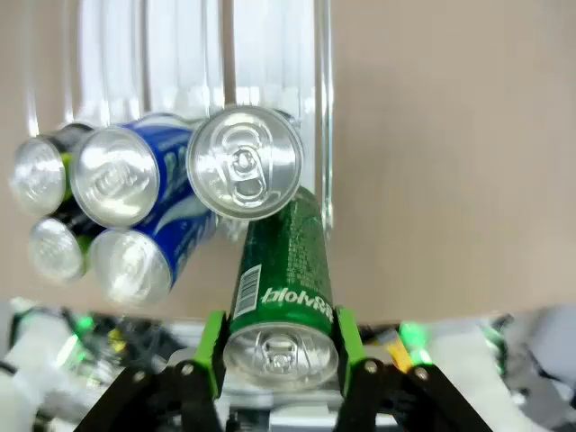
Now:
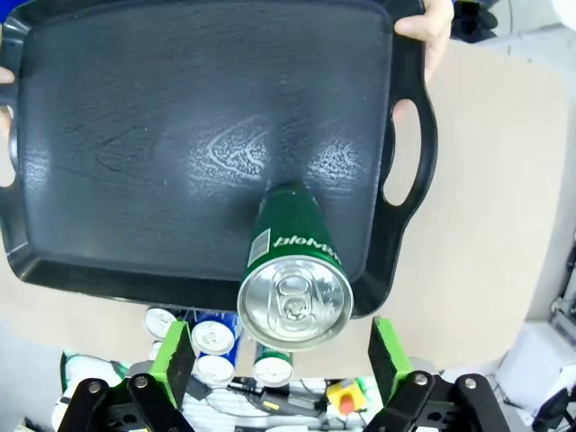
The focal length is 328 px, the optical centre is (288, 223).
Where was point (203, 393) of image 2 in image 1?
hidden
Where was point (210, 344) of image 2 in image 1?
[107, 194]
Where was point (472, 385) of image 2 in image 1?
on the gripper
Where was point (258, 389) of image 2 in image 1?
hidden
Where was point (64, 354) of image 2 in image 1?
[16, 312]
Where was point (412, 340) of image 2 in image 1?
[502, 255]
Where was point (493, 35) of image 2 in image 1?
out of view
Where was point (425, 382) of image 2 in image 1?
on the gripper
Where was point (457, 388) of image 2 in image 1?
on the gripper
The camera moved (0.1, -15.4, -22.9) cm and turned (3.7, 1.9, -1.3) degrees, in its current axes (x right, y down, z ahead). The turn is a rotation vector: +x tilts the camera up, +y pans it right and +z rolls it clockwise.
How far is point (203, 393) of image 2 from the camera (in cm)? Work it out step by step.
In image 1: hidden, so can't triangulate
Estimated depth ≈ 76.6 cm
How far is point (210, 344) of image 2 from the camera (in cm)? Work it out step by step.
In image 1: (107, 194)
Lens distortion: too large to triangulate
Estimated depth ≈ 37.3 cm
